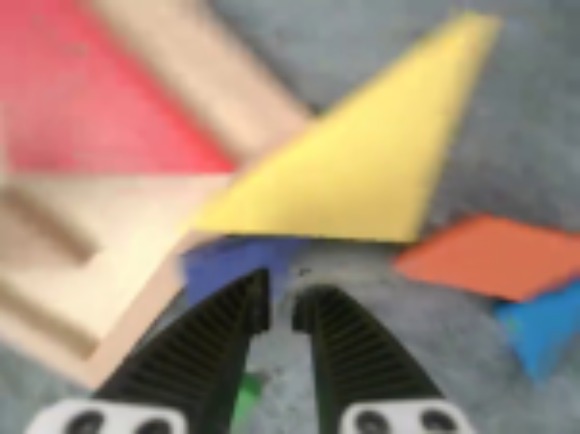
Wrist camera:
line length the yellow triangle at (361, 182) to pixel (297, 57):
43 mm.
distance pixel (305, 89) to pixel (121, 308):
104 mm.
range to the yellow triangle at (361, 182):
128 mm.
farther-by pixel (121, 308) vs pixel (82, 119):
20 mm.
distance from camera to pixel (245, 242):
140 mm.
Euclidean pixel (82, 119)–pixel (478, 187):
132 mm.
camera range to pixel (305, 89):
128 mm.
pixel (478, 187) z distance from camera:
139 mm.
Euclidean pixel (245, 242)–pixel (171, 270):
28 mm.
